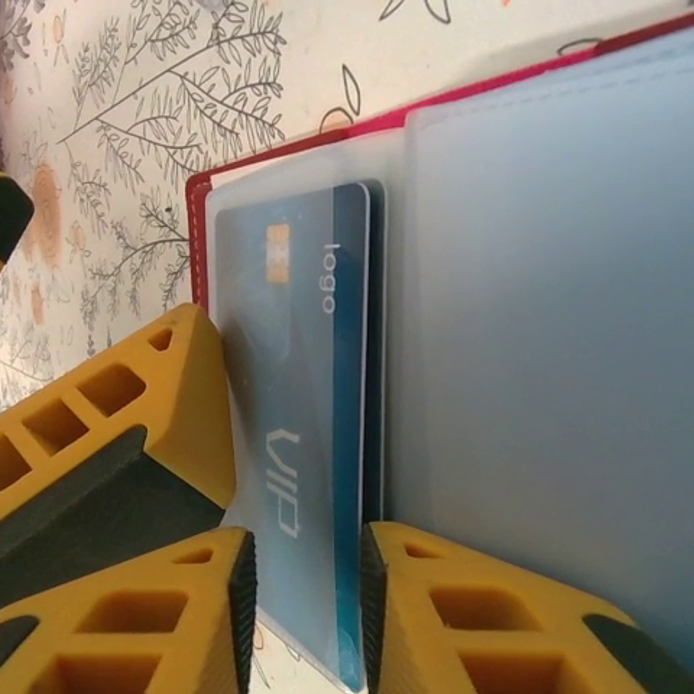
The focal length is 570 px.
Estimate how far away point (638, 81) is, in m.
0.06
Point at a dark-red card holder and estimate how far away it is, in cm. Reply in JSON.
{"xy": [276, 152], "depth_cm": 11.7}
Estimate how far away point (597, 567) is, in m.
0.07
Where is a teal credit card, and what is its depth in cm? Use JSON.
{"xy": [304, 363], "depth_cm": 10.7}
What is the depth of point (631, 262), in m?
0.06
